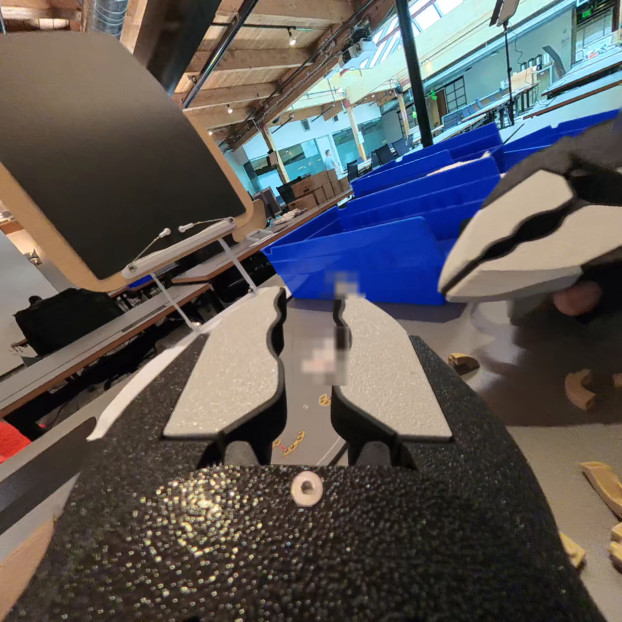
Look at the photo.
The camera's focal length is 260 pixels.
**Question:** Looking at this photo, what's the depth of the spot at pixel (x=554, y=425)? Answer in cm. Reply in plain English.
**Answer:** The spot at pixel (x=554, y=425) sits 14.7 cm from the camera.

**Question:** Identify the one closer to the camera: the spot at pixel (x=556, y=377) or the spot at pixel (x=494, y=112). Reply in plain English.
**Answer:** Of the spot at pixel (x=556, y=377) and the spot at pixel (x=494, y=112), the camera is closer to the spot at pixel (x=556, y=377).

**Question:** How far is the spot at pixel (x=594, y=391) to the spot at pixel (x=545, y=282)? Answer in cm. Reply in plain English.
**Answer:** As the crow flies, the spot at pixel (x=594, y=391) to the spot at pixel (x=545, y=282) is 8.5 cm.

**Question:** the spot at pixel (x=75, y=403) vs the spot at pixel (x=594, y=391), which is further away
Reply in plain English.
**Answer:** Seen from the camera, of the spot at pixel (x=75, y=403) and the spot at pixel (x=594, y=391) the further one is the spot at pixel (x=75, y=403).

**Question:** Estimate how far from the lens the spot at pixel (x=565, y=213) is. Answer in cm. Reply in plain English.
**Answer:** The distance between the lens and the spot at pixel (x=565, y=213) is 14.0 cm.

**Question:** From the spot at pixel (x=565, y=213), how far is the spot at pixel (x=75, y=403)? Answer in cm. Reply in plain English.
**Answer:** The distance from the spot at pixel (x=565, y=213) to the spot at pixel (x=75, y=403) is 375.2 cm.

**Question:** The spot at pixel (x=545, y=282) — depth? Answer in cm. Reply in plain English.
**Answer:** Along the camera's viewing axis, the spot at pixel (x=545, y=282) is 12.6 cm out.

